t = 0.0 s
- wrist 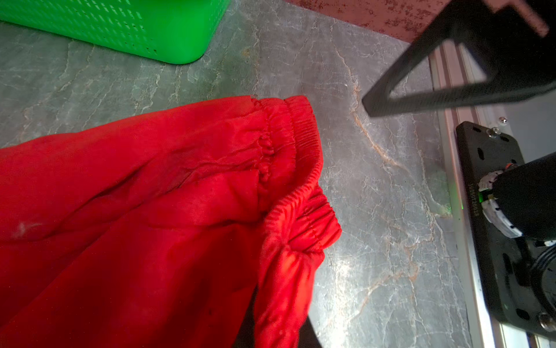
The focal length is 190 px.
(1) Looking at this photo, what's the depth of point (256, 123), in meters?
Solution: 0.151
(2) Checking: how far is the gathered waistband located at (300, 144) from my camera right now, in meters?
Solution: 0.141
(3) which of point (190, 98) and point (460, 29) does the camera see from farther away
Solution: point (190, 98)
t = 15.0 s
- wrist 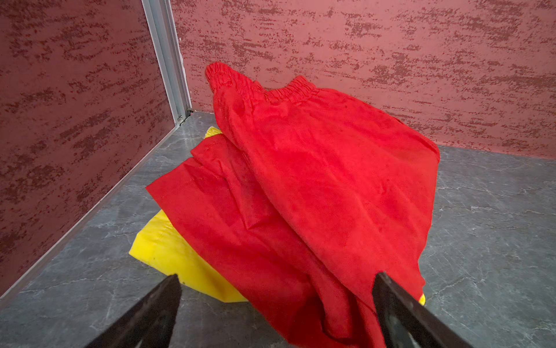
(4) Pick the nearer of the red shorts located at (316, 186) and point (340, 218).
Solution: point (340, 218)
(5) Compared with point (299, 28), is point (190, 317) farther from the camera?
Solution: No
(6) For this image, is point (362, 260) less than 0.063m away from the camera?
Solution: No
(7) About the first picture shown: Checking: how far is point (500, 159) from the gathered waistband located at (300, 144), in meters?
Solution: 0.250
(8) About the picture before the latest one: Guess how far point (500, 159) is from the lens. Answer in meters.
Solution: 0.221
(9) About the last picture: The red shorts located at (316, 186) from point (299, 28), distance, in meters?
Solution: 0.305
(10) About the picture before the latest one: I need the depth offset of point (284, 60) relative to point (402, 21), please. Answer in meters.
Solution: -0.097
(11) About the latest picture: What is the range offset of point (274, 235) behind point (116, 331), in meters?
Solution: 0.107
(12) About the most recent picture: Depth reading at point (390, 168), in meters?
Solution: 0.208
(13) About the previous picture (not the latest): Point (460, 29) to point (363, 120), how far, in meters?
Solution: 0.127
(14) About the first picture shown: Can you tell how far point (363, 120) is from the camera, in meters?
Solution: 0.234
